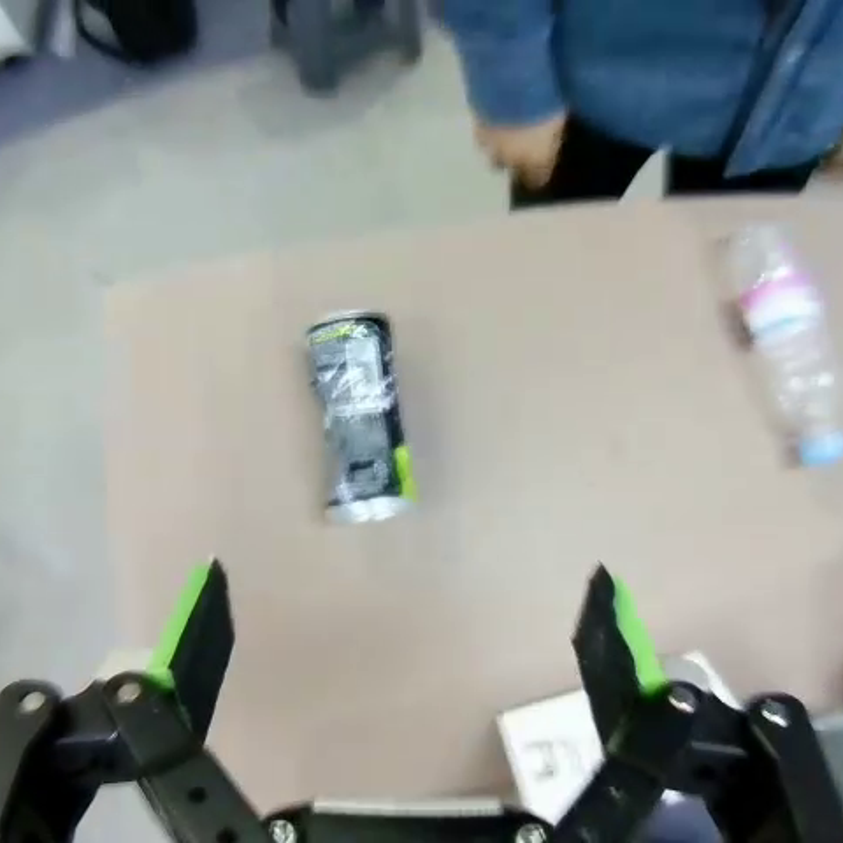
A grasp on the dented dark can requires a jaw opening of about 4.1 cm.
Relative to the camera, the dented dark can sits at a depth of 36.1 cm.
